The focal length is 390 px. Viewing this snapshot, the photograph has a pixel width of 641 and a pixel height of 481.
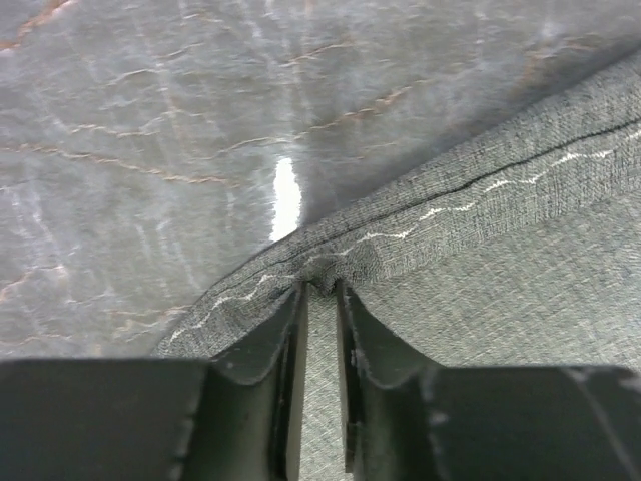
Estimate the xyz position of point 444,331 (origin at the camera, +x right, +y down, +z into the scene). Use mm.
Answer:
(46, 35, 153)

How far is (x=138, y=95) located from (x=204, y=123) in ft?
0.081

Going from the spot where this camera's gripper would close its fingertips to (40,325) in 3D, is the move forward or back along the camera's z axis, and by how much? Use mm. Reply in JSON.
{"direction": "forward", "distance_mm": 20}

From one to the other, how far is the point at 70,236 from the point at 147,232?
33 millimetres

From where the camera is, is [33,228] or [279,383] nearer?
[279,383]

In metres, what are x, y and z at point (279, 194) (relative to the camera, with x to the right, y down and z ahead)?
(-0.017, -0.017, 0.142)

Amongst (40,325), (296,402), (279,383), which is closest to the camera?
(279,383)

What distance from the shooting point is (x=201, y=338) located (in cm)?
16.1

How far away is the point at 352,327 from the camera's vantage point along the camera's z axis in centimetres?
10.0

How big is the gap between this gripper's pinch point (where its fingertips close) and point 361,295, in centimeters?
1.5

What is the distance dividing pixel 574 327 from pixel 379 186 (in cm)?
9.2

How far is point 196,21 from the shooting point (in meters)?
0.125

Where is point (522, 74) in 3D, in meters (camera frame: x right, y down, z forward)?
(0.062, -0.053, 0.122)

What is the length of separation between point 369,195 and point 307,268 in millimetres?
35

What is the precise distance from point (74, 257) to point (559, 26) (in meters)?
0.190

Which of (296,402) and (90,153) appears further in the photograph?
(90,153)

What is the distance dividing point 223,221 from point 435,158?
0.079 meters

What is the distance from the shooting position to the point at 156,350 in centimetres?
16.8

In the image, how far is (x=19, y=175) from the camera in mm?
148

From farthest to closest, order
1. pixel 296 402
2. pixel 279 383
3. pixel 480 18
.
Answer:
pixel 480 18, pixel 296 402, pixel 279 383

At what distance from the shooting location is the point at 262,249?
0.488 feet

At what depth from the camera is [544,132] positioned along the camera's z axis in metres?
0.122

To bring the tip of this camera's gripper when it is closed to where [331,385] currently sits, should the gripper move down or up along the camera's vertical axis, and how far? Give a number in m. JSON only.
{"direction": "down", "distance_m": 0.042}

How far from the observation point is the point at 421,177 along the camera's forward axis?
0.130 meters

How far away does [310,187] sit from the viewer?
0.458 ft

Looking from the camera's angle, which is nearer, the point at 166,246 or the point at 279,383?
the point at 279,383

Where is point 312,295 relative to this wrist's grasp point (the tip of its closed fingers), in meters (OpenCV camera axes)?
(-0.003, 0.002, 0.002)
